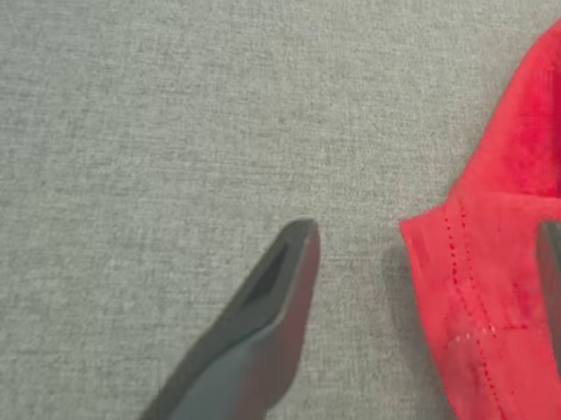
20 centimetres: is point (316, 383) farther than that from the camera?
No.
Which is closest to the camera between point (54, 227) and point (423, 11)?
Point (54, 227).
How far back from the lens is point (43, 202)? Round it. Don't use digits.
Seventeen centimetres.
Give the depth of point (455, 382) relative to the camera. Round it. Don't use digits.
Thirteen centimetres.
Depth to point (344, 280), please. Round it. Don't use digits.
Sixteen centimetres.
From the camera, how far is point (329, 166)? Round it. Don't use digits.
Eighteen centimetres.
